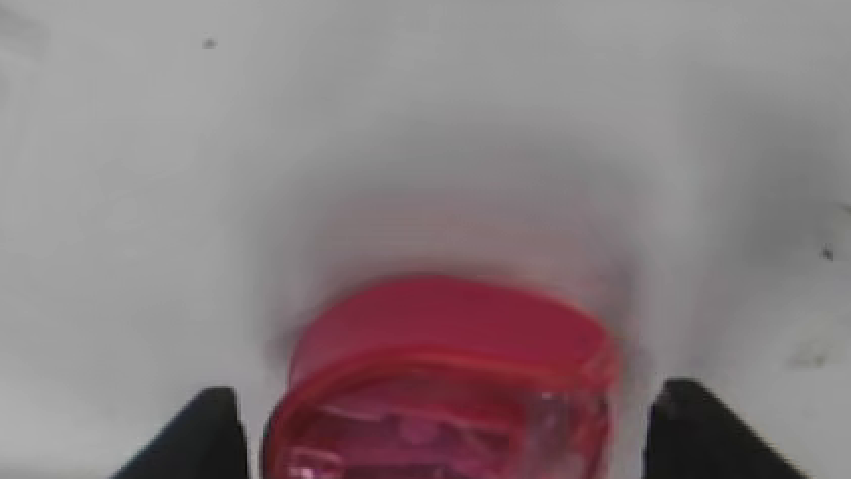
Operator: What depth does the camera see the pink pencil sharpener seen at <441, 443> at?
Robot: 116 millimeters
